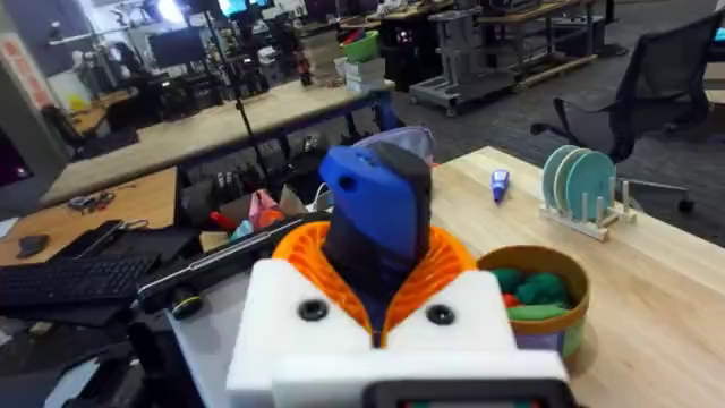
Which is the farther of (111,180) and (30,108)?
(30,108)

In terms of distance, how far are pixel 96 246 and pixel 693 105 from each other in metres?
2.197

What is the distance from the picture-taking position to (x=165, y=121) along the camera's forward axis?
2.578 m

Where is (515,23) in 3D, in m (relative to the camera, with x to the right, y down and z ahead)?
(1.349, -1.590, 3.759)

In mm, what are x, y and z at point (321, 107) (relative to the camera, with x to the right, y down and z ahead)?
(-241, -476, 2165)

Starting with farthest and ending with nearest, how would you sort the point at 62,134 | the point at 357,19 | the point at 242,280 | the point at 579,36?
1. the point at 357,19
2. the point at 579,36
3. the point at 62,134
4. the point at 242,280

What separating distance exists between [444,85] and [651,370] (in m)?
3.821

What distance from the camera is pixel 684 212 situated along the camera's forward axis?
2027 mm

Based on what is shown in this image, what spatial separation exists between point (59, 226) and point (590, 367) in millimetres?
1675

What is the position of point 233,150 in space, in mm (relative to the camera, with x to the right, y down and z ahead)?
(-648, -234, 2015)

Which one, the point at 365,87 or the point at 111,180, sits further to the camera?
the point at 365,87

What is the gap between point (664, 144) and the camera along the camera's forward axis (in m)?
2.635

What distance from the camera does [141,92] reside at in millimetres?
3252

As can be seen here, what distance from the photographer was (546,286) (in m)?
0.514

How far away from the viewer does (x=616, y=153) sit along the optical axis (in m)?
1.655

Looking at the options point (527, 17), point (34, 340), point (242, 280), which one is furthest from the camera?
point (527, 17)

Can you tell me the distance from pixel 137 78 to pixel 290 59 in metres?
1.536

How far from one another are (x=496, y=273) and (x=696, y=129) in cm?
298.8

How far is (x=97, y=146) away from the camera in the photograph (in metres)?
2.367

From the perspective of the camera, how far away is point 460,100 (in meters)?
3.693

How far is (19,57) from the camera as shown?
2794mm

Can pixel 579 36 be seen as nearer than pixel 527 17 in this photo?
No

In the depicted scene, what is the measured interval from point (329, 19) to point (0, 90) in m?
3.305
